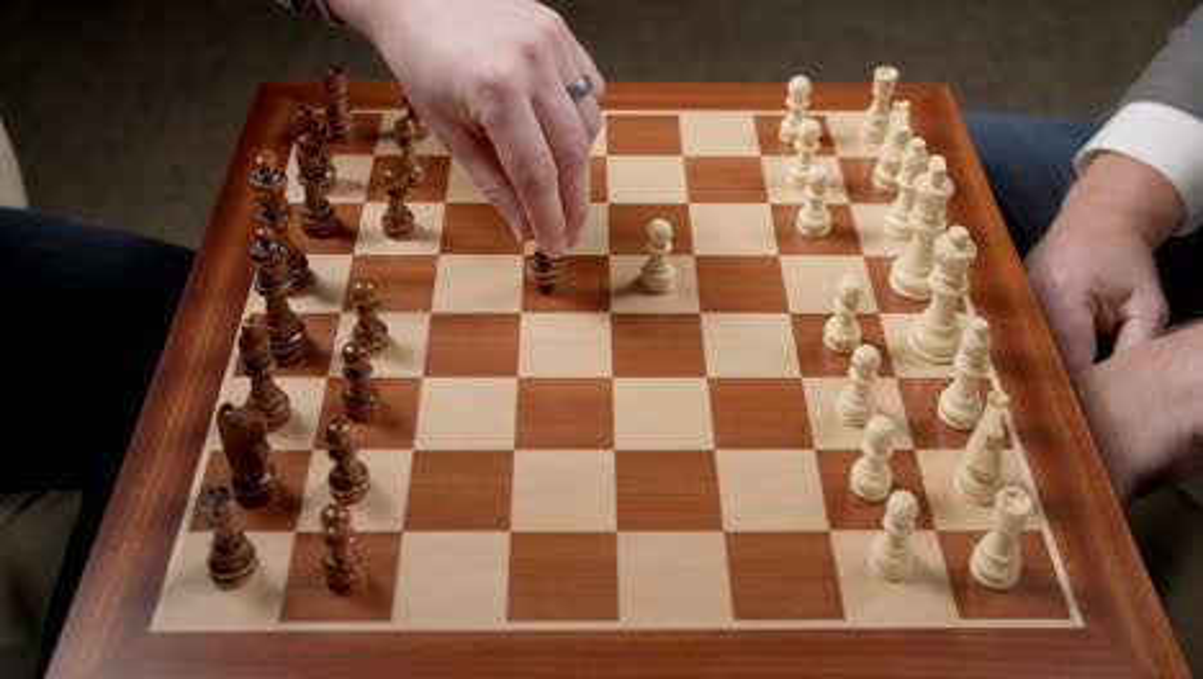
Going straight from the white chess piece seen at (924, 232) to the spot at (374, 209) covers 29.5 centimeters.
The z-distance from the camera to the white chess piece seen at (924, 232) is 95.5 centimeters.
Seen from the camera, the spot at (1114, 217) lies at a depth of 104.8 centimeters.
As far as I can tell, the spot at (397, 523) is 83.7 centimeters from the camera.
Straight-line distance, the spot at (674, 104) to the spot at (397, 523): 37.3 centimeters.
The camera sees the spot at (674, 104) at a depth of 110.5 centimeters.
The camera is separated from the spot at (374, 209) by 101.1 centimeters.
